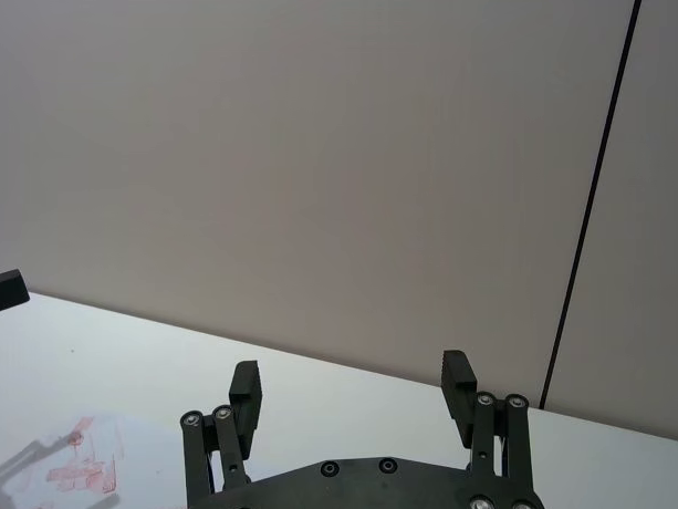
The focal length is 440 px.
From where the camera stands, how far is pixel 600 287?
414 mm

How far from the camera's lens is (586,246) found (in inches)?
16.11

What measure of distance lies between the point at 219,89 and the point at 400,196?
242 millimetres

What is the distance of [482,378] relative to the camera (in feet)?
1.57

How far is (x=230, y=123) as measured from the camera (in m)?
0.50

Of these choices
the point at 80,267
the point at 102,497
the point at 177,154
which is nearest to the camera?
the point at 102,497

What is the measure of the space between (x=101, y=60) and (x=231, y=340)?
0.38 metres

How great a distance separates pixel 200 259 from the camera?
1.873 ft

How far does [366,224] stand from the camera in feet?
1.57

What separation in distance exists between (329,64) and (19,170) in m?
0.50

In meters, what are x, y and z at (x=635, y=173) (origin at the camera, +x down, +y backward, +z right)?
(-0.072, -0.381, 0.264)

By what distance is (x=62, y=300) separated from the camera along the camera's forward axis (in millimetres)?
622

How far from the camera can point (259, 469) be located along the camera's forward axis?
0.39m

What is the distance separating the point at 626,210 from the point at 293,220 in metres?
0.34

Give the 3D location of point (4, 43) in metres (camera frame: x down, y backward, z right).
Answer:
(-0.277, -0.572, -0.439)

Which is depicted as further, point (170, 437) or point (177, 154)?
point (177, 154)

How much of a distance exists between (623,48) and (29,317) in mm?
736

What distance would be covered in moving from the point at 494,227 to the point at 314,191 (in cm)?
19.7

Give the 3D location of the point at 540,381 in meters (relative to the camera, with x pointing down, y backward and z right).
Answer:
(0.135, -0.458, 0.214)

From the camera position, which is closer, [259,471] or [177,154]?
[259,471]

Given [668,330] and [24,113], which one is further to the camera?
[24,113]

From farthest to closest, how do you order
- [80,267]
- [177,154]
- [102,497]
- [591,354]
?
1. [80,267]
2. [177,154]
3. [591,354]
4. [102,497]

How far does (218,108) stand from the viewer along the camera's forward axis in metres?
0.50
